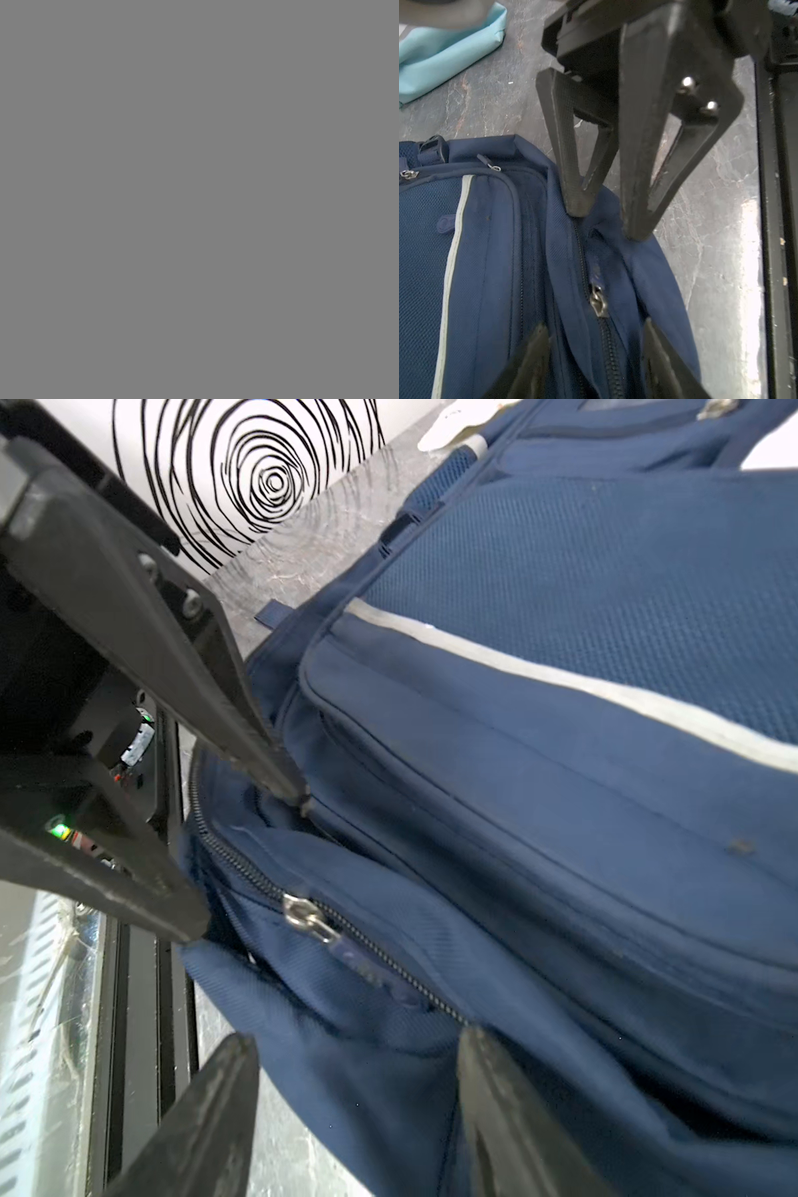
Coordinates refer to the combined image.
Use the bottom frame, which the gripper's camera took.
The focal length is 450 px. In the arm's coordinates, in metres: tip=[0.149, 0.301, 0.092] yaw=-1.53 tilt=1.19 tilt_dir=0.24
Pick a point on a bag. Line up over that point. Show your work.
Bag: at (629, 813)
Where the gripper would land: (388, 1066)
Gap right in the image ≈ 0.067 m
Gap up in the image ≈ 0.039 m
Image right, in the arm's axes = (cos(yaw), sin(yaw)) = (cos(-1.53), sin(-1.53)) = (0.041, -0.999)
Image up, in the arm's axes = (-sin(yaw), cos(yaw)) = (0.999, 0.041)
Move = gap right × image right + gap up × image up = 0.067 × (0.041, -0.999) + 0.039 × (0.999, 0.041) = (0.042, -0.065) m
New position = tip + move = (0.149, 0.301) + (0.042, -0.065) = (0.191, 0.236) m
Length of the move = √(0.042² + (-0.065)²) = 0.077 m
Already lined up (within 0.02 m)? 0.077 ≥ 0.02, so no
